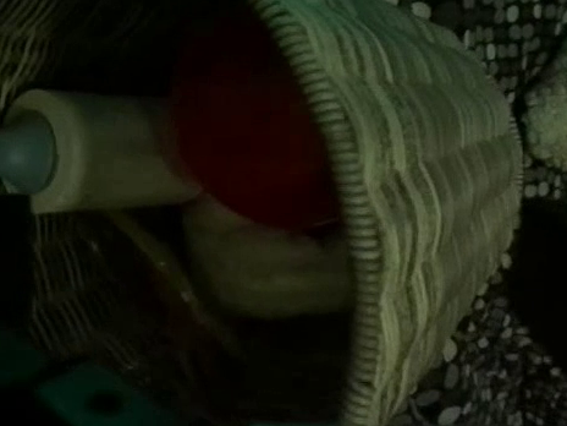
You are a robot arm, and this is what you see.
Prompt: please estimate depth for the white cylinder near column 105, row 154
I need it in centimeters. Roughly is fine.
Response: 42 cm, roughly.

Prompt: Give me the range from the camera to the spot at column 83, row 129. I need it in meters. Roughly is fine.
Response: Around 0.41 m.

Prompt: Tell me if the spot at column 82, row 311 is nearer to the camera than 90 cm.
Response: yes

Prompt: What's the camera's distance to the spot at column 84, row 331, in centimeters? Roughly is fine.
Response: Roughly 47 cm from the viewpoint.

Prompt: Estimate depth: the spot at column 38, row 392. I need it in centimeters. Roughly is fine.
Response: Approximately 9 cm.

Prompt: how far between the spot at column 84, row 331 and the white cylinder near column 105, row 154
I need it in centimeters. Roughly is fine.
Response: 10 cm or so.

